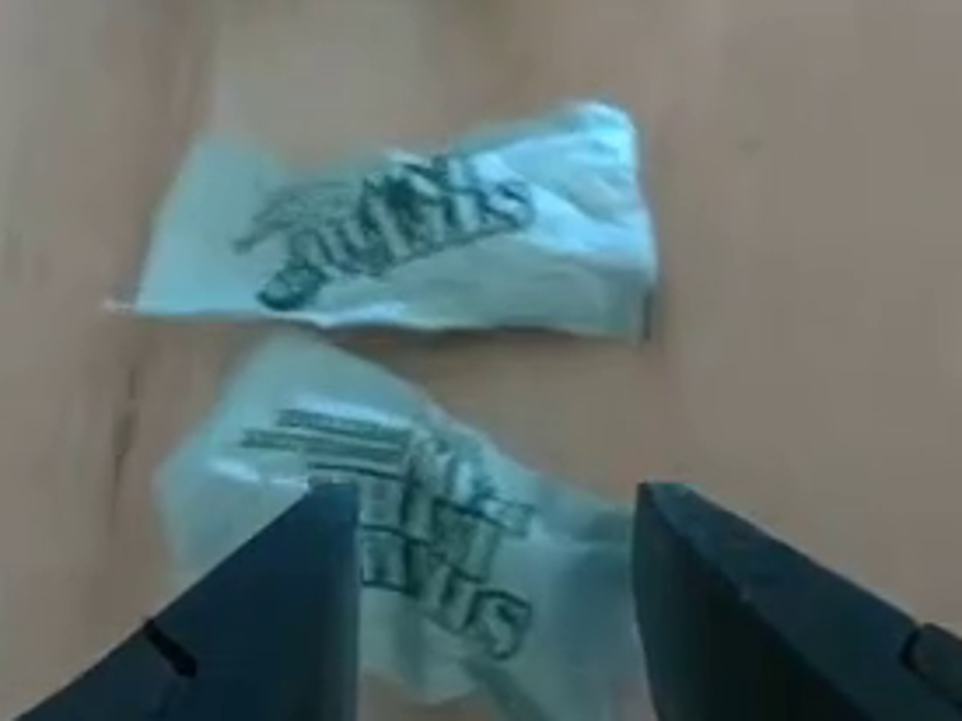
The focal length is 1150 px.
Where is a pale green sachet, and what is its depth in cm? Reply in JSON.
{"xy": [484, 232], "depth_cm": 12.1}
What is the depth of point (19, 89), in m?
0.160
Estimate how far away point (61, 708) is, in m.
0.065
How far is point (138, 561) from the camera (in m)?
0.132
